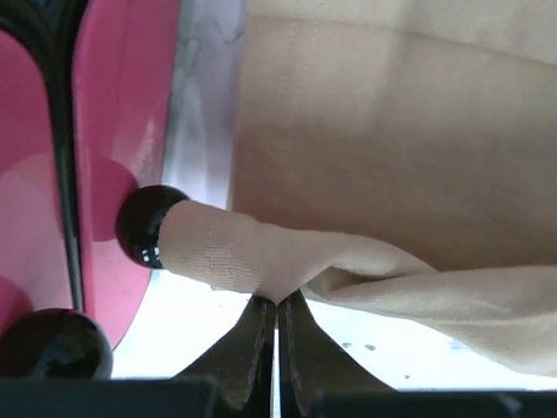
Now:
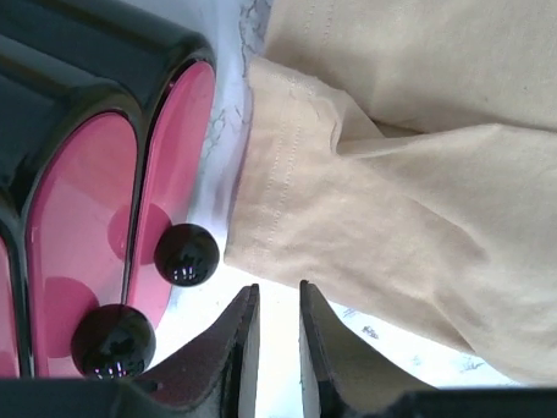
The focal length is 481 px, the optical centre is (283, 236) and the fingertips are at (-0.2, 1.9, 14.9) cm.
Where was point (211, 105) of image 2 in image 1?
[179, 18]
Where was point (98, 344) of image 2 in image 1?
[27, 368]
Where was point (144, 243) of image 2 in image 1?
[95, 211]
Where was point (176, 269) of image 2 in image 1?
[145, 247]
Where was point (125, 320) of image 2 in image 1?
[66, 335]
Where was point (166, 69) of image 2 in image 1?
out of view
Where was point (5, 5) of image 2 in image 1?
out of view
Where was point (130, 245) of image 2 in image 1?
[70, 213]
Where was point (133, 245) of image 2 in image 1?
[76, 213]
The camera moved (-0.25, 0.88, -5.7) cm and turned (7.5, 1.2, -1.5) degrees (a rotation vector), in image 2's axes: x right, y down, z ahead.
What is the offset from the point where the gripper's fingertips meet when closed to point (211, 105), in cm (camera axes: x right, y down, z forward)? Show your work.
In image 1: (179, 18)
Lens distortion: small
With the camera's turn undone = (179, 18) rotated by (-7.5, -1.2, 1.5) degrees = (178, 87)
Parallax in x = 178 − 211 = -33 px
Pixels from centre = 178 − 283 = -105 px
Depth = (focal length × move right − pixels from centre × move ahead) / parallax = (481 × (-0.25) − (-105) × (-5.7)) / (-33) = (-120.25 − 598.5) / (-33) = -718.75 / (-33) = 21.8 cm
Right of the camera = (x − centre x) × depth / focal length = (211 − 283) × 21.8 / 481 = -3.3 cm
Down from the camera = (y − centre y) × depth / focal length = (105 − 236) × 21.8 / 481 = -5.9 cm
Offset = (right, down, depth) − fingertips = (-3.3, -5.9, 21.8) − (-0.2, 1.9, 14.9) = (-3.1, -7.8, 6.9) cm
Would the fingertips close on that exact spot? no
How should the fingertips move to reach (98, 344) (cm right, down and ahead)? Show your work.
In image 1: (27, 368)
Lens distortion: small
With the camera's turn undone = (27, 368) rotated by (-7.5, -1.2, 1.5) degrees = (-3, 433)
Parallax in x = -3 − 98 = -101 px
Pixels from centre = -3 − 283 = -286 px
Depth = (focal length × move right − pixels from centre × move ahead) / parallax = (481 × (-0.25) − (-286) × (-5.7)) / (-101) = (-120.25 − 1630.2) / (-101) = -1750.45 / (-101) = 17.3 cm
Right of the camera = (x − centre x) × depth / focal length = (98 − 283) × 17.3 / 481 = -6.7 cm
Down from the camera = (y − centre y) × depth / focal length = (344 − 236) × 17.3 / 481 = 3.9 cm
Offset = (right, down, depth) − fingertips = (-6.7, 3.9, 17.3) − (-0.2, 1.9, 14.9) = (-6.5, 2.0, 2.4) cm
Would the fingertips close on that exact spot? no
